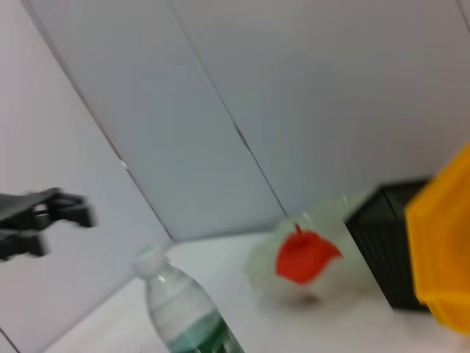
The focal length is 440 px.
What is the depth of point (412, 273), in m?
0.40
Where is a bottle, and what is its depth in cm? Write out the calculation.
Location: (187, 312)
Endpoints: (153, 326), (206, 293)
Size in the image = √((206 − 153)² + (326 − 293)²) = 62 px
Physical size ≈ 5.8 cm
Distance = focal length × physical size / size in the image = 440 × 5.8 / 62 = 41.2 cm
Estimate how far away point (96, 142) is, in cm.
104.4
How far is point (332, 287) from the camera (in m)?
0.50
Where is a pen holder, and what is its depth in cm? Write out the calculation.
Location: (382, 246)
Endpoints: (386, 298), (387, 184)
Size in the image = √((387 − 386)² + (298 − 184)²) = 114 px
Physical size ≈ 11.3 cm
Distance = focal length × physical size / size in the image = 440 × 11.3 / 114 = 43.6 cm
